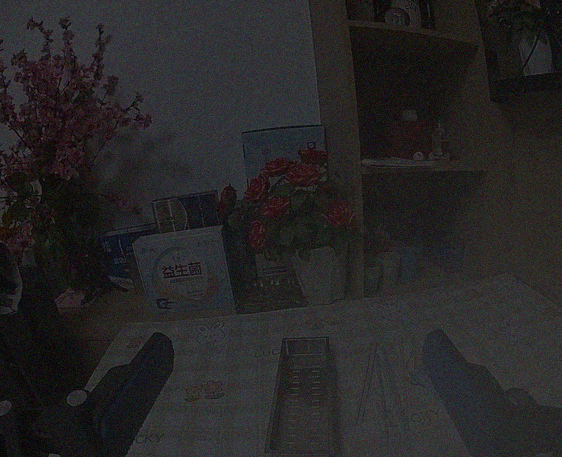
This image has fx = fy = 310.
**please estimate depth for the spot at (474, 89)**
723 millimeters

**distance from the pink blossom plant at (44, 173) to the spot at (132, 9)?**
707 millimeters

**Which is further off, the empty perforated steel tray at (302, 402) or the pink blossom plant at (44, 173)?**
the pink blossom plant

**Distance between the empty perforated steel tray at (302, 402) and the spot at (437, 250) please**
769 millimeters

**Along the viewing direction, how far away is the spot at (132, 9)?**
875 millimeters

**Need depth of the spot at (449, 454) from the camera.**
308 millimeters

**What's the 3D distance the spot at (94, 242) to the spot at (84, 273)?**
128 millimeters

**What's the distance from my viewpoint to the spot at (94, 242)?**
1010 millimeters

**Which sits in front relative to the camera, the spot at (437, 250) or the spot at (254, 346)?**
the spot at (254, 346)

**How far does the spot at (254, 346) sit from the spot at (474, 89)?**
944 millimeters

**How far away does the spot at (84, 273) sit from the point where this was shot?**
1000 millimeters

